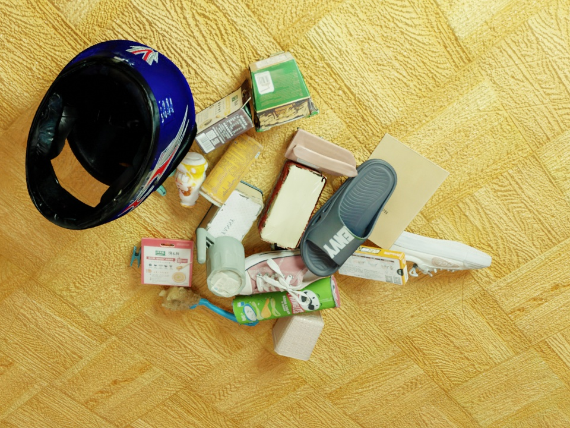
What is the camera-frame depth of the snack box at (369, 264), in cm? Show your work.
Edges: (341, 266), (408, 278)
Physical span across the view: about 14.7 cm
Span in pixels = sqrt((408 - 341)^2 + (278 - 266)^2) = 68 px
Focal length: about 540 px
Distance = focal length * physical span / span in pixels = 540 * 14.7 / 68 = 116.7 cm
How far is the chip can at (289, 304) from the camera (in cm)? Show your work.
Edges: (233, 313), (338, 289)
Physical span across the view: about 24.2 cm
Span in pixels = sqrt((338 - 233)^2 + (313 - 289)^2) = 108 px
Distance = focal length * physical span / span in pixels = 540 * 24.2 / 108 = 121.0 cm
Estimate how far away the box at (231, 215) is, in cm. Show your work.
Edges: (249, 183), (207, 242)
Physical span across the view: about 15.2 cm
Span in pixels = sqrt((249 - 207)^2 + (242 - 183)^2) = 72 px
Distance = focal length * physical span / span in pixels = 540 * 15.2 / 72 = 114.0 cm
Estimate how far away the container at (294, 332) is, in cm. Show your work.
Edges: (271, 331), (321, 331)
Physical span across the view: about 11.7 cm
Span in pixels = 321 - 271 = 50 px
Distance = focal length * physical span / span in pixels = 540 * 11.7 / 50 = 126.4 cm
